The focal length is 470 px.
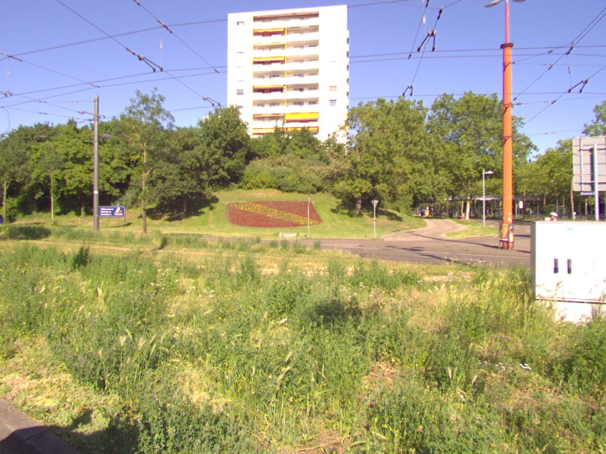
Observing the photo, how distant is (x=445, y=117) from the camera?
74916 mm

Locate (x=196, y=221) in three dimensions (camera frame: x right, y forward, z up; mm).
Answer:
(-10496, 45588, 545)

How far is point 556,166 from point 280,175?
42.9 metres

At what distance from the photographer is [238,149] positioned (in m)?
53.0

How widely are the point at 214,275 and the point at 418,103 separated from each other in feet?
234

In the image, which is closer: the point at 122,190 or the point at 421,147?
the point at 122,190

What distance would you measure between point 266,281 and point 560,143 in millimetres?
73430

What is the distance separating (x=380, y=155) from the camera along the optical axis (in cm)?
4468

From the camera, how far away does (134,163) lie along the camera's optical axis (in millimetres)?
54864

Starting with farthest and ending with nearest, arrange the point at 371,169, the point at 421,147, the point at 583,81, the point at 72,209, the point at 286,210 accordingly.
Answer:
the point at 421,147 > the point at 72,209 > the point at 286,210 > the point at 371,169 > the point at 583,81

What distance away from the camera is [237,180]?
54.0m

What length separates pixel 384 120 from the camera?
147 feet

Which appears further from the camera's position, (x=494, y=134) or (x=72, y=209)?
(x=494, y=134)

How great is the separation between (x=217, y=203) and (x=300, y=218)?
10.1 m

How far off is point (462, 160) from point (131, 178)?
152 ft

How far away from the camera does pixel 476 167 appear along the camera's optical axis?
71.6 meters

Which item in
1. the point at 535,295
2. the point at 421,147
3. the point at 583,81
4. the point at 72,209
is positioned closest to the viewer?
the point at 535,295

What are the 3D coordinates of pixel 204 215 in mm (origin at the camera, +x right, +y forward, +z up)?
(-9982, 47320, 1148)

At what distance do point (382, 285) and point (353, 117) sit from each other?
130 feet

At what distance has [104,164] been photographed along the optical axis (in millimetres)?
56543

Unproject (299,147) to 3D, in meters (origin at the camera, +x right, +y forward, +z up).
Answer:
(-0.57, 61.89, 10.15)

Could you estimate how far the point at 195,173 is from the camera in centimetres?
4483

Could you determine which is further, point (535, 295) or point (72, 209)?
point (72, 209)
